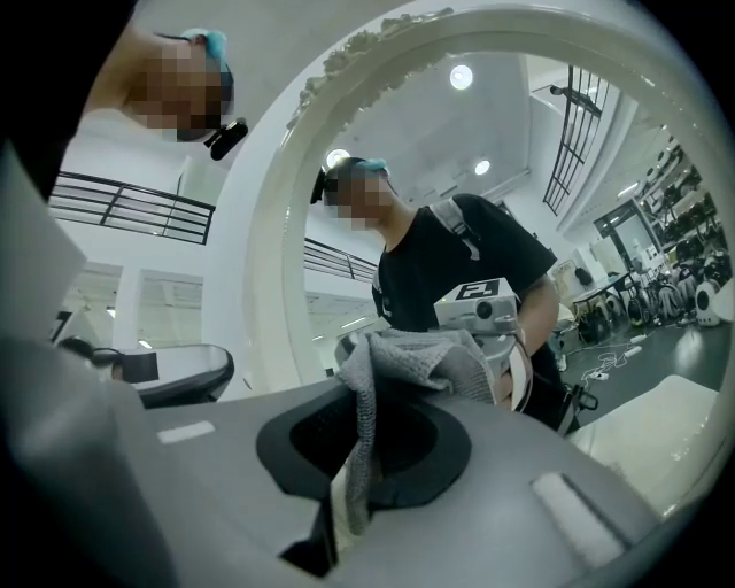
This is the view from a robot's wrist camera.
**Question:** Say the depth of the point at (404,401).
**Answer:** 2.8 inches

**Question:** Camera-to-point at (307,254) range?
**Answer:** 132.8 inches

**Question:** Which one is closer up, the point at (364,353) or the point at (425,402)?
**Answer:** the point at (425,402)

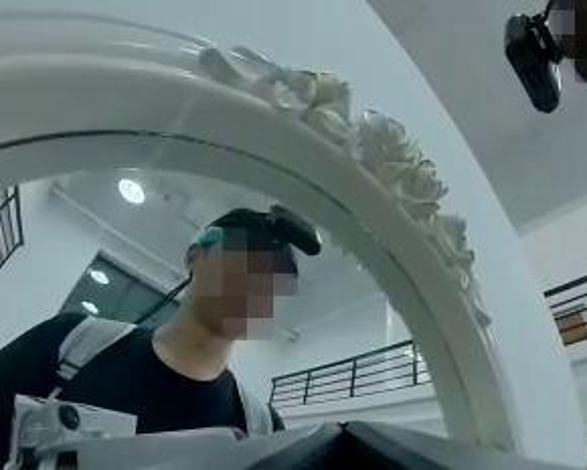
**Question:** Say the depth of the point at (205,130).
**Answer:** 6.2 inches

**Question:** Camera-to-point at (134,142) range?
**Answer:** 5.6 inches

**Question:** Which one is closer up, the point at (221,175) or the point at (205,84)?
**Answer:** the point at (205,84)

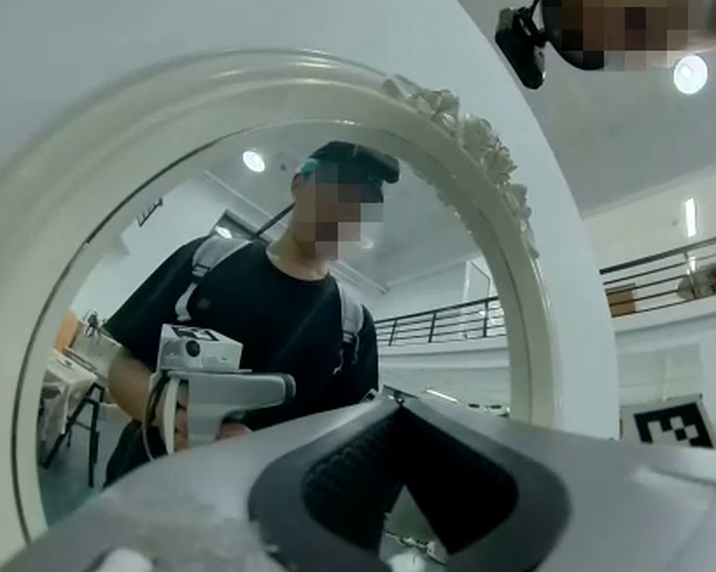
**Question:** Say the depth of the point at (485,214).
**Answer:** 12.4 inches

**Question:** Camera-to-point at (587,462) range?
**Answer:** 1.8 inches

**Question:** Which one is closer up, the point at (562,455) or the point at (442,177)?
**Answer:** the point at (562,455)

